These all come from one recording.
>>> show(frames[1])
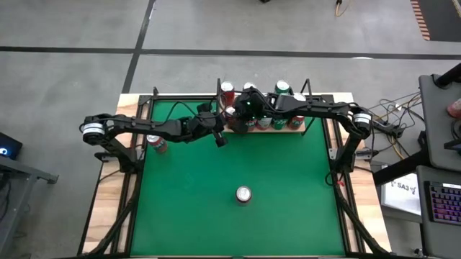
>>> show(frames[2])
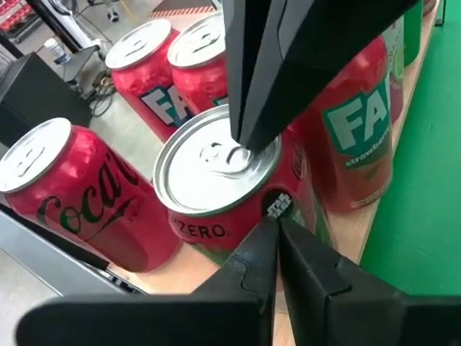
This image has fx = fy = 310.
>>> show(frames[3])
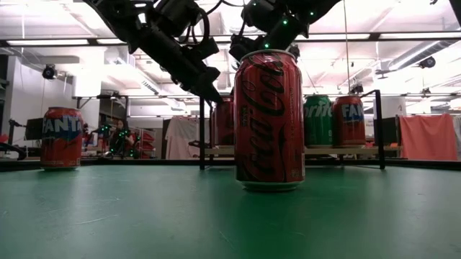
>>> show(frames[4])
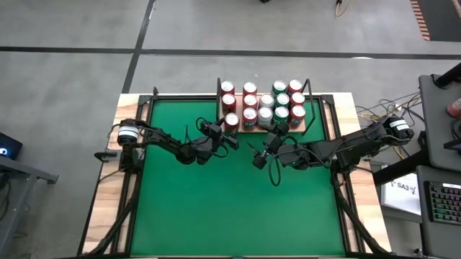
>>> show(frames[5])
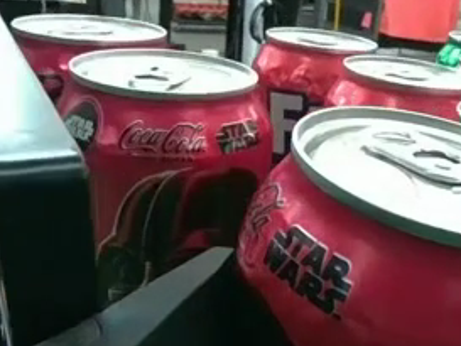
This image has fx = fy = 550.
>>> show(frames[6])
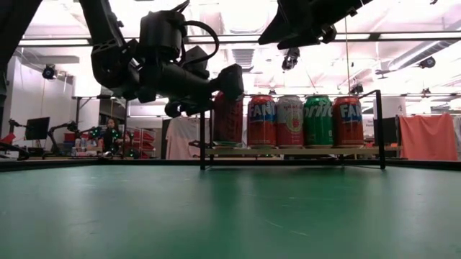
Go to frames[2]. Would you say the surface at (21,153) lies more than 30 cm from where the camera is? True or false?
False
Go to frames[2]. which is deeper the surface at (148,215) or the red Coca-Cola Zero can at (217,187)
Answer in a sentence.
The surface at (148,215) is the farther one.
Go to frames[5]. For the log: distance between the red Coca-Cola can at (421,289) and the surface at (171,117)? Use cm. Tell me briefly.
~9.3 cm
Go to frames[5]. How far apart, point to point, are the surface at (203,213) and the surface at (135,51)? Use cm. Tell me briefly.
Roughly 6.6 cm.
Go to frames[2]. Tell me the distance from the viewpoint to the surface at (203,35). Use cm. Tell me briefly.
Somewhere near 18.7 cm.
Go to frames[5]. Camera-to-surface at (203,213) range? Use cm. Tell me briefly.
Roughly 15.5 cm from the viewpoint.
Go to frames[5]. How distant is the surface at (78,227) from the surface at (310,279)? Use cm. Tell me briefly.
About 3.1 cm.
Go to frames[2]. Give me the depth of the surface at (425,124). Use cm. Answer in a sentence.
The surface at (425,124) sits about 28.0 cm away.
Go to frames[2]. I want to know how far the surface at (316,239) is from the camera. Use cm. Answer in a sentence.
The depth is 8.4 cm.
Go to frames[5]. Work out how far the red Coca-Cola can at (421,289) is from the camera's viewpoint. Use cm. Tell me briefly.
Looks like 6.9 cm.
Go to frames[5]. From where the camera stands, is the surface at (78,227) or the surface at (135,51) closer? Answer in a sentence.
The surface at (78,227) sits closer.
